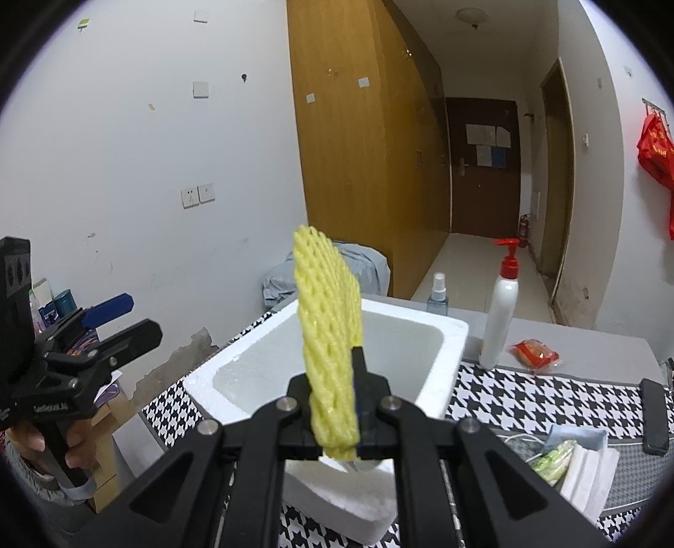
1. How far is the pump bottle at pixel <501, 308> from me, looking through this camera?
300 millimeters
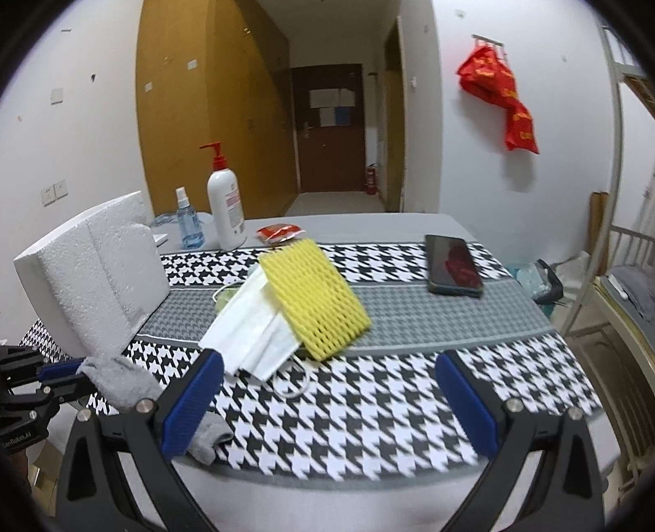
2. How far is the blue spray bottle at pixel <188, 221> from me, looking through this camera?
459 millimeters
